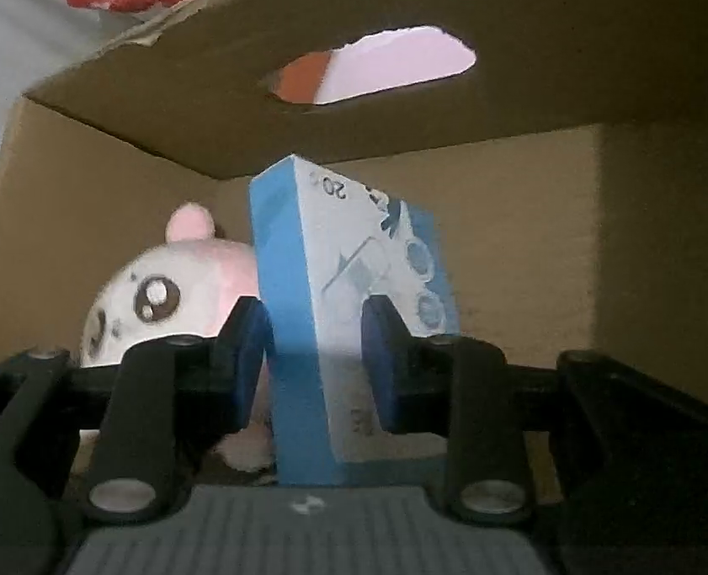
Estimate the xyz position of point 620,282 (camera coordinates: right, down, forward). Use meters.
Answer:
(0.088, 0.001, 0.197)

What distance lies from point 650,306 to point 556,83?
0.078 meters

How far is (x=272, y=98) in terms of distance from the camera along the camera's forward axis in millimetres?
222

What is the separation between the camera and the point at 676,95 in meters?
0.176

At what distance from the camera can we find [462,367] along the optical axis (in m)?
0.094

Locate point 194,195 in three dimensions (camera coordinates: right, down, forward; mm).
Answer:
(-77, -43, 296)

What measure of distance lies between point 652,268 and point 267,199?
0.127m

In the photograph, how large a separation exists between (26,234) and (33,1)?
1.275 m

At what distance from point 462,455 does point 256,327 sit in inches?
2.40

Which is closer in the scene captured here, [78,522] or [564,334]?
[78,522]

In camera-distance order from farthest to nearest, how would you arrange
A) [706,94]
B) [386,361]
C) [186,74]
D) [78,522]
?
[186,74] → [706,94] → [386,361] → [78,522]

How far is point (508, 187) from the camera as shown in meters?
0.228

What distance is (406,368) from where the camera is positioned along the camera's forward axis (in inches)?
3.98

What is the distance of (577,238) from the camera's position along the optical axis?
0.209 metres

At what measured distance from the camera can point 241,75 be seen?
204mm

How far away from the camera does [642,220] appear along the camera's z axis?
7.64 inches

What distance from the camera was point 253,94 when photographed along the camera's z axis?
0.217 metres

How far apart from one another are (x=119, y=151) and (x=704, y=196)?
0.767 feet

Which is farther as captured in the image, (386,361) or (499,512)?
(386,361)

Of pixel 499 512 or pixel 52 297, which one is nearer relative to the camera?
pixel 499 512

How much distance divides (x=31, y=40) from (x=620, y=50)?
1378 mm

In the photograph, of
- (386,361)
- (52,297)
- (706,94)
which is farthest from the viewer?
(52,297)

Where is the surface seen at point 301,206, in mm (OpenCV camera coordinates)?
(-12, -18, 141)
